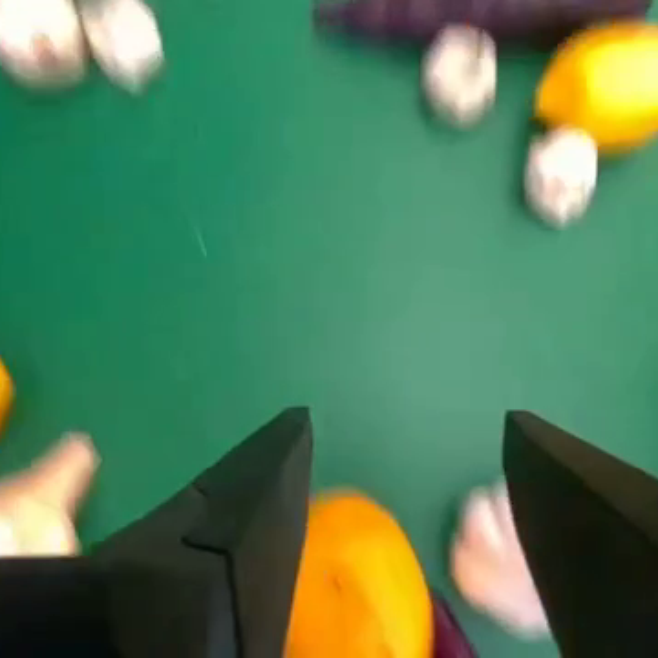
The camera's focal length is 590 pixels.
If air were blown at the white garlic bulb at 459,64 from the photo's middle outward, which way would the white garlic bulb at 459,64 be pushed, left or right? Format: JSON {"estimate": "right"}
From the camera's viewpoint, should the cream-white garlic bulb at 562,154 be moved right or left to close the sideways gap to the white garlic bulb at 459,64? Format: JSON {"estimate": "left"}
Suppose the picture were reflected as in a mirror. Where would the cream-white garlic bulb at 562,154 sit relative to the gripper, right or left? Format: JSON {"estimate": "left"}
